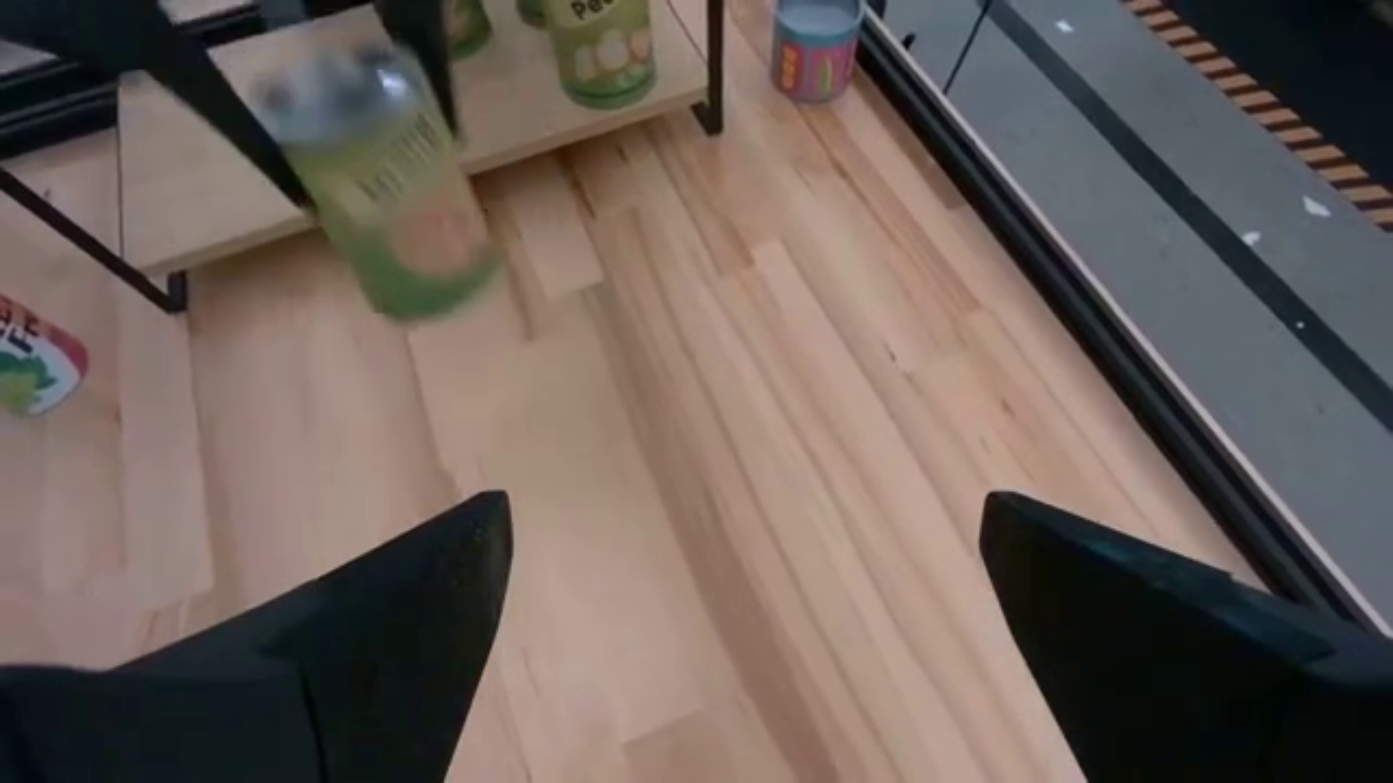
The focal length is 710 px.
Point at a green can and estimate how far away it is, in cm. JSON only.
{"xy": [601, 33], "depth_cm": 43.2}
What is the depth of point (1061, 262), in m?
0.451
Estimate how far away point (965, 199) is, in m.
0.493
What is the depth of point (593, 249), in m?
0.487
